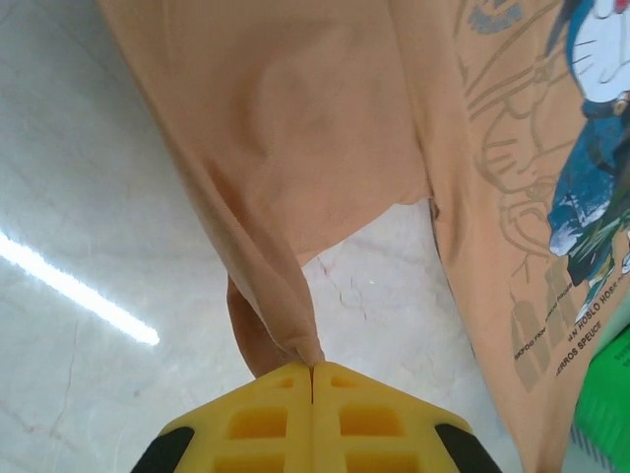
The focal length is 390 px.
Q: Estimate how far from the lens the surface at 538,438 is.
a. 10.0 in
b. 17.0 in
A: b
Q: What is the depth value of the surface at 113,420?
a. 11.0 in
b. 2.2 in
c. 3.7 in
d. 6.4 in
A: d
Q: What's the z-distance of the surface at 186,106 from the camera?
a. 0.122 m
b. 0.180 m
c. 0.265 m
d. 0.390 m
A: a
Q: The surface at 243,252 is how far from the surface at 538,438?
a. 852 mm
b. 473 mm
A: b
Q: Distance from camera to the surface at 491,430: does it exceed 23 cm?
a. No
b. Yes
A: b
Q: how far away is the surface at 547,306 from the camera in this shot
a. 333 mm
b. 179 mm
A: a
